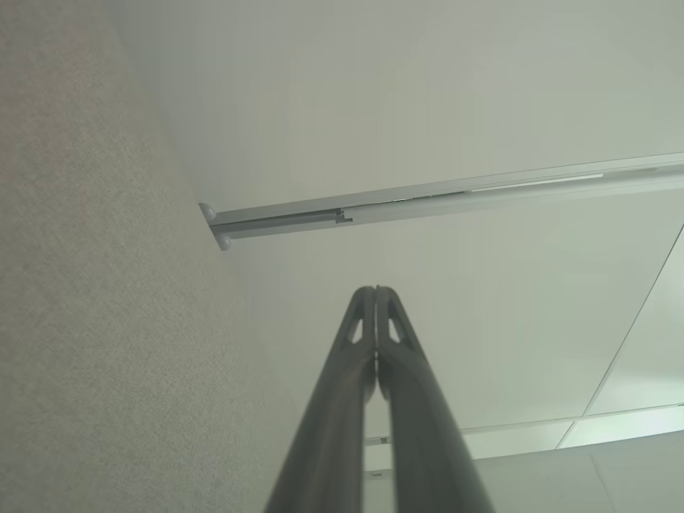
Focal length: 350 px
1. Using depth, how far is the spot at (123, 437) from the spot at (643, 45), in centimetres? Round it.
73
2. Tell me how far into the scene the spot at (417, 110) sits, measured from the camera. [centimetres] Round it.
53
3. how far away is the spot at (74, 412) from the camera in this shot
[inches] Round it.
7
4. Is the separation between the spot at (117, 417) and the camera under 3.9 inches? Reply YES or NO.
NO
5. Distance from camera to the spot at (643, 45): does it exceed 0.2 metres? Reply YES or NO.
YES
